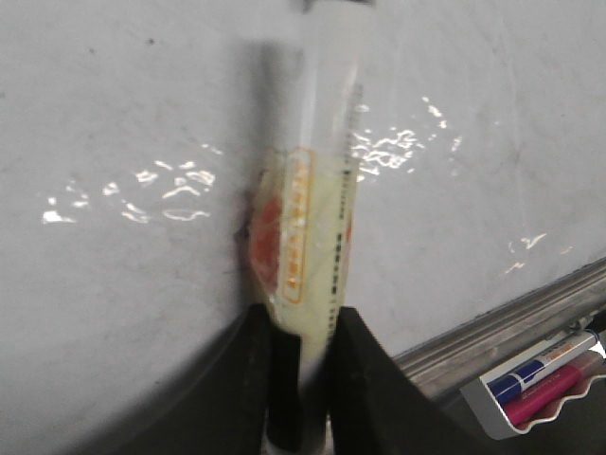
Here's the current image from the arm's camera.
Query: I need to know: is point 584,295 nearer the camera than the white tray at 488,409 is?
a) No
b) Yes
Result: a
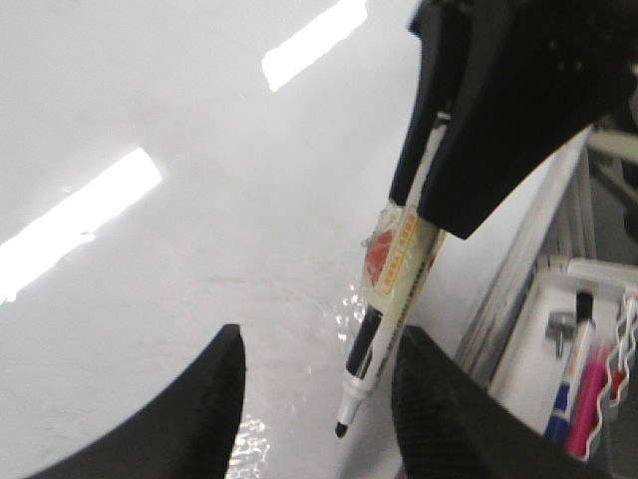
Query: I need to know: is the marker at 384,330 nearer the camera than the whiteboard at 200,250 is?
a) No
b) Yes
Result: b
